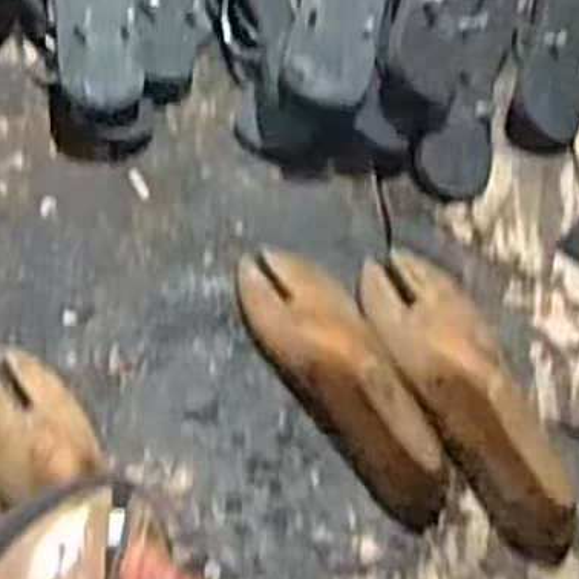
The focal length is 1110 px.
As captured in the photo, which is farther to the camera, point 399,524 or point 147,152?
point 147,152

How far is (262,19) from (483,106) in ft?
0.666

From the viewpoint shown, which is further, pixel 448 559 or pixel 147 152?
pixel 147 152

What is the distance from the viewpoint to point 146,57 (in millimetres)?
934

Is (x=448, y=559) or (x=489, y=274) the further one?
(x=489, y=274)

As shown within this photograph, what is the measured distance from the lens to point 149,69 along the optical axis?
934 mm

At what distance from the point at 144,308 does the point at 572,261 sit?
1.149 ft

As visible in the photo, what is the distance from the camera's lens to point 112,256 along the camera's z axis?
891mm

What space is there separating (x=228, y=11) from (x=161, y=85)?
0.299 ft

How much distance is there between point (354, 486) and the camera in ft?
2.747

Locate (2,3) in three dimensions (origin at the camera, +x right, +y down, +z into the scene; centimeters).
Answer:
(-26.0, -25.9, 97.3)

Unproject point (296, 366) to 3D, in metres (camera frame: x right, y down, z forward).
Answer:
(0.005, 0.057, 0.840)

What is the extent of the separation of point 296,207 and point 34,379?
0.865 ft

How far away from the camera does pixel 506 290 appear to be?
2.975 ft

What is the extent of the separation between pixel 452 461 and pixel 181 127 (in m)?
0.360

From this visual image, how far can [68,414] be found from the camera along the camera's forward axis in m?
0.791

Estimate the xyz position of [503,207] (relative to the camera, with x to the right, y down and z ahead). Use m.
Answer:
(0.178, -0.070, 0.942)

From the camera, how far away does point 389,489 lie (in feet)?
2.677

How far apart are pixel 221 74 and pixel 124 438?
0.339m

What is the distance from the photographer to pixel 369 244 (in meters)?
0.908

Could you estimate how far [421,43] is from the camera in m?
0.892
